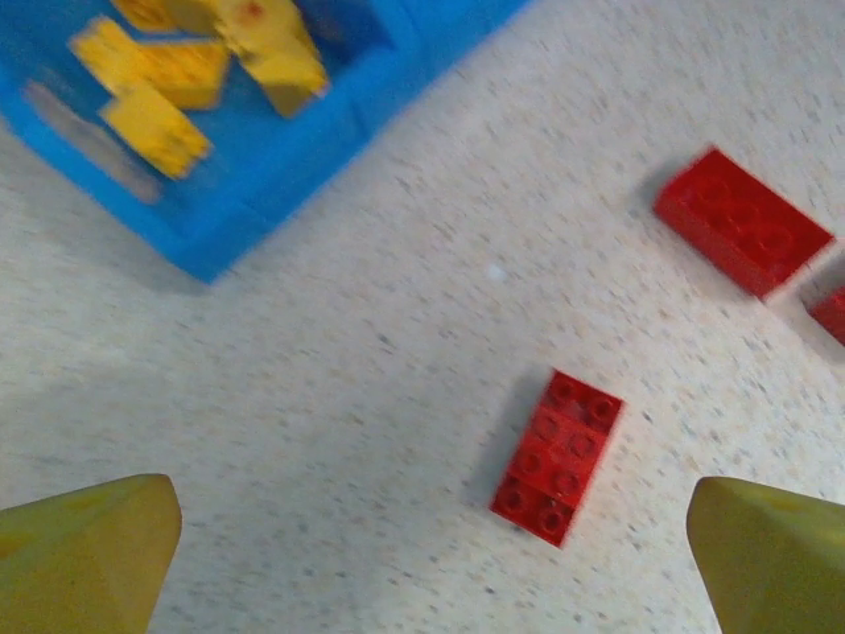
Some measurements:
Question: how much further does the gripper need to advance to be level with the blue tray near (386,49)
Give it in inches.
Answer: 7.6 inches.

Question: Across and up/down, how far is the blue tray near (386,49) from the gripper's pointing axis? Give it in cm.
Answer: Left: 2.1 centimetres, up: 7.5 centimetres.

